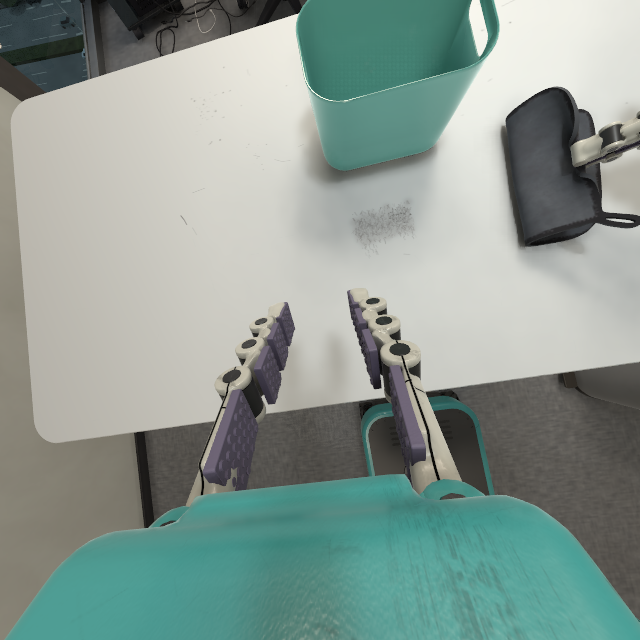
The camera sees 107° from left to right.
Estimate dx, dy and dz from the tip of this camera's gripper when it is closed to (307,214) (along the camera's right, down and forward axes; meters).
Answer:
(-0.018, -0.158, 0.200)

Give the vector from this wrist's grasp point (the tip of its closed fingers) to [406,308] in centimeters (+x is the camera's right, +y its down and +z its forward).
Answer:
(12.0, -1.8, 17.6)

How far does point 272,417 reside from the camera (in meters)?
1.275

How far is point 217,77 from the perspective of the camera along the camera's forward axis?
1.241ft

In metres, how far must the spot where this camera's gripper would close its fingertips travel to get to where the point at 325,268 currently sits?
0.207

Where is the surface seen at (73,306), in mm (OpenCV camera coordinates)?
(-403, -22, 386)

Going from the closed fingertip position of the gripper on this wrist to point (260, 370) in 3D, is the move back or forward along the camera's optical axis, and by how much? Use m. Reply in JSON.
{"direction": "back", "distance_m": 0.049}

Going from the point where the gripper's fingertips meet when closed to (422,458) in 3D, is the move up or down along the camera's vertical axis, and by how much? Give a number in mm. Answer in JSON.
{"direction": "down", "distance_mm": 33}

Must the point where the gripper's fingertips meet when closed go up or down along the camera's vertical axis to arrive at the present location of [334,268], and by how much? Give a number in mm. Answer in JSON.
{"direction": "up", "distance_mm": 76}

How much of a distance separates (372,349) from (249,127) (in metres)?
0.433

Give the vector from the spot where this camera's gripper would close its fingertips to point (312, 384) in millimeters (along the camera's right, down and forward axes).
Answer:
(-11, 90, 185)

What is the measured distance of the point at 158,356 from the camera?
0.364 m

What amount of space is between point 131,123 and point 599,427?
1.947 meters

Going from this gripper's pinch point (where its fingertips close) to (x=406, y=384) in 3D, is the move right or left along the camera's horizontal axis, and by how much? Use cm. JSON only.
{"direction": "right", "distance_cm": 2.8}

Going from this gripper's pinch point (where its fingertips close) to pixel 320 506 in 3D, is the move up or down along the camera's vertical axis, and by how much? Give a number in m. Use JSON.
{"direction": "down", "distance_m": 0.031}

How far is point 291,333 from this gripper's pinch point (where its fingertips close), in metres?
0.023

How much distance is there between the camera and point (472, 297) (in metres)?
0.317

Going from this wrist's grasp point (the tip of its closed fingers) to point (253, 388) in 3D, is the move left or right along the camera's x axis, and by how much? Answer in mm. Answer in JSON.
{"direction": "left", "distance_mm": 28}

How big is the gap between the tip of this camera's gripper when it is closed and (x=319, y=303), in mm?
192

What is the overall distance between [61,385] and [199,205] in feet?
1.197
